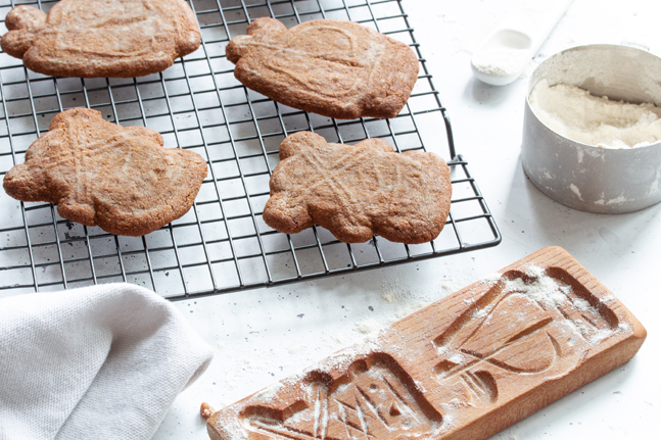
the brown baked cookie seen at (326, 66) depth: 498 millimetres
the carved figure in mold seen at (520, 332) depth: 431 millimetres
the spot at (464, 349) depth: 427 millimetres
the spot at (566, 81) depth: 502 millimetres
